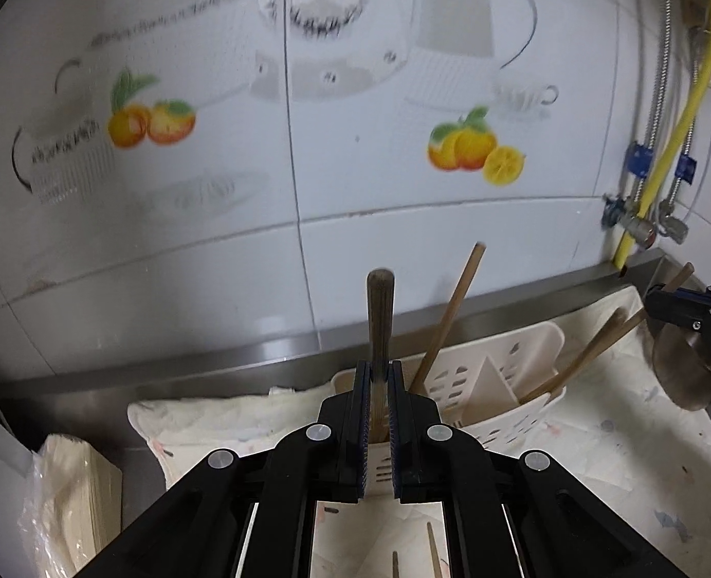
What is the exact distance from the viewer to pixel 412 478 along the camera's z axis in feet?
0.210

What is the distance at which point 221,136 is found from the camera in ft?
0.570

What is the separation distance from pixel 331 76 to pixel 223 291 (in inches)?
7.08

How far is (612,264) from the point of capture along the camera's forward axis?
365 millimetres

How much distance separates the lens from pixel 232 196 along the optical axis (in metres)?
0.200

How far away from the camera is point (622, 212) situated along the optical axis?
0.285m

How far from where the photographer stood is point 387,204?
0.236 meters

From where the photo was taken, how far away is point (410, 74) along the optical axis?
17.8 cm

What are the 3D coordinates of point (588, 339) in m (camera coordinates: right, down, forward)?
(0.346, 0.076, 0.376)

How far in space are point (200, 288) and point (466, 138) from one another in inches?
9.50

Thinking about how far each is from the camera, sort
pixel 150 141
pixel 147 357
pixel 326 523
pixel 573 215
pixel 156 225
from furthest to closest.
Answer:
pixel 573 215 → pixel 147 357 → pixel 326 523 → pixel 156 225 → pixel 150 141

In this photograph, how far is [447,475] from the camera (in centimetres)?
6.2

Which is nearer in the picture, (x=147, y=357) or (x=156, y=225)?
(x=156, y=225)

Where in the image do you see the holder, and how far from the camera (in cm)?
(485, 385), 25.3 cm

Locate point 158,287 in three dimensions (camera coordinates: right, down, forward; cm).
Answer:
(-16.2, -0.1, 22.3)

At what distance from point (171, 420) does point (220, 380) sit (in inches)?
2.65

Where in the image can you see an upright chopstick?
(380,328)

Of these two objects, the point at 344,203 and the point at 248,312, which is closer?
the point at 344,203

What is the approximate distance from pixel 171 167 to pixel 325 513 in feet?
1.035
